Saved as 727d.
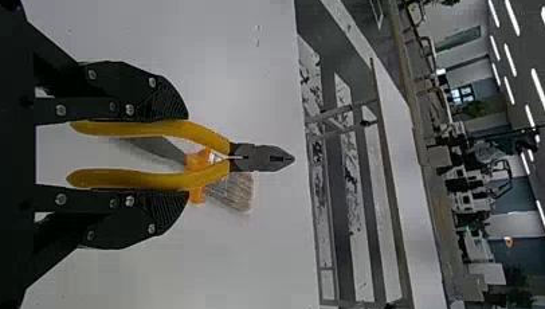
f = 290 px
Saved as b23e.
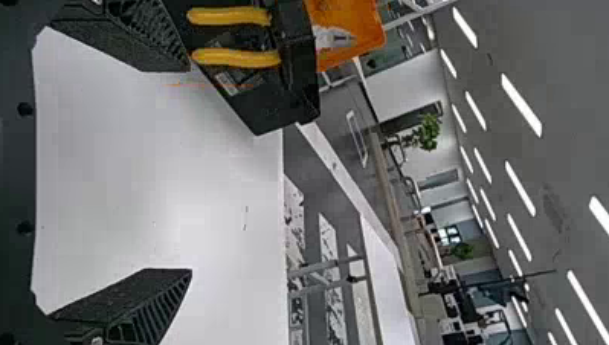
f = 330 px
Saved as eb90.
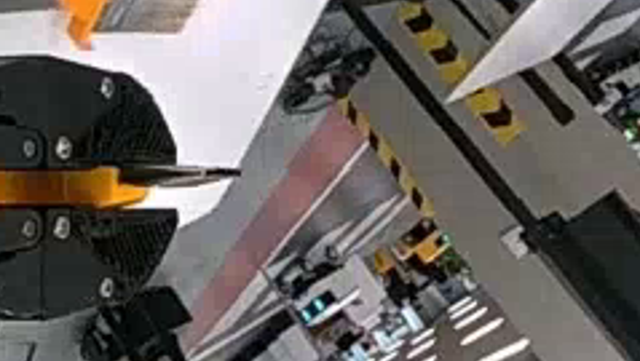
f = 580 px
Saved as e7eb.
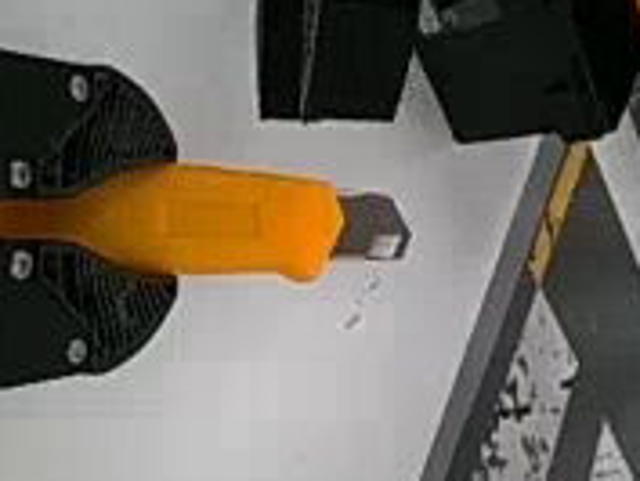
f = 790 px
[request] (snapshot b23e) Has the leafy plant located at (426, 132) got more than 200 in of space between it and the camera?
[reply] Yes.
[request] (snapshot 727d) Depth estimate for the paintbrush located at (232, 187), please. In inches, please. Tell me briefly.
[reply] 14.4 in, roughly.
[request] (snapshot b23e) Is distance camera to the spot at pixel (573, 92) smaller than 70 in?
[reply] No.
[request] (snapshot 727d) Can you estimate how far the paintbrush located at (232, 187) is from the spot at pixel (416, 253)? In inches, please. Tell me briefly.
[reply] Best guess: 40.2 in.
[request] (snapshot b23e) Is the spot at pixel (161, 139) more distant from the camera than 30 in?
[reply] No.
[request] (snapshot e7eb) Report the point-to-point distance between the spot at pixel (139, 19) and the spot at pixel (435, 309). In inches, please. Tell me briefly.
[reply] Roughly 13.3 in.
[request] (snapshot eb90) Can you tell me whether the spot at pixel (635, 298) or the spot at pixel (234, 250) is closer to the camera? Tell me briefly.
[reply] The spot at pixel (635, 298) is closer.
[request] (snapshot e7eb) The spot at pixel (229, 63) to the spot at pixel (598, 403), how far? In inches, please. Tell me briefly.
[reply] Looks like 107.7 in.
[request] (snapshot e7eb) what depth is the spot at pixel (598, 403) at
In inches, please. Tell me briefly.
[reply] Approximately 113.8 in.
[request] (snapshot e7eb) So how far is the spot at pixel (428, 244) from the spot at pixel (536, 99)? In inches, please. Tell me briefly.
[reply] Looks like 5.9 in.
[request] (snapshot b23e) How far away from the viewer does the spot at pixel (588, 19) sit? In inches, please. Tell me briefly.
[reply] Roughly 116.6 in.
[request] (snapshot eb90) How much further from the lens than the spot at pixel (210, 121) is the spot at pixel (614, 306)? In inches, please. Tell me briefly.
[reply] Approximately 37.7 in.
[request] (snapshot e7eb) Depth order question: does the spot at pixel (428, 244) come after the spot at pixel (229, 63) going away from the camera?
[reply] Yes.
